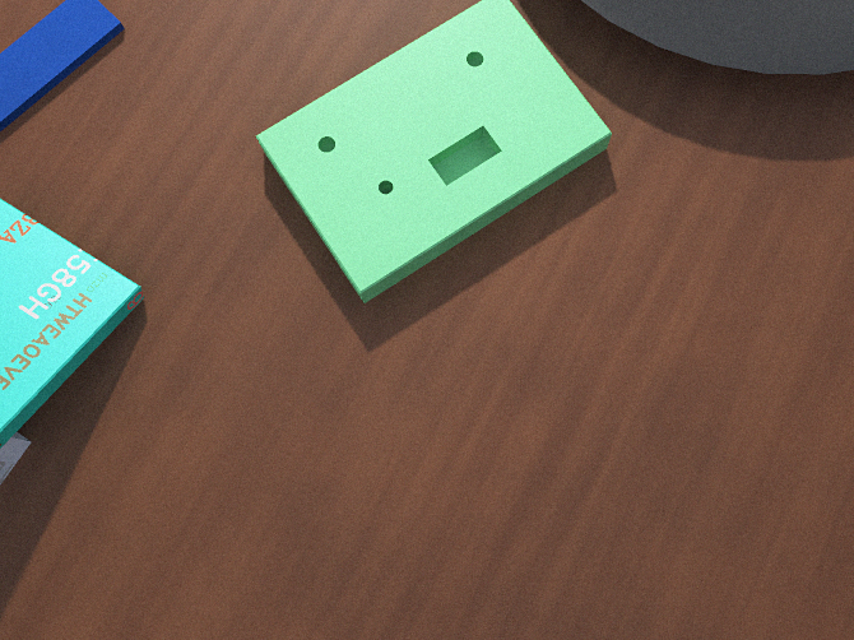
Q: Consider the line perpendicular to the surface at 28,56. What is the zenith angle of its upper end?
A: 0 deg.
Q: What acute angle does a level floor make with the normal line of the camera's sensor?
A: 77 deg.
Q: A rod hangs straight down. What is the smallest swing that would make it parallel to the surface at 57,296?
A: 72 deg.
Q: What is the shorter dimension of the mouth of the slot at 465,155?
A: 1 centimetre.
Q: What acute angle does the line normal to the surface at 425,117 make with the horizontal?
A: 90 deg.
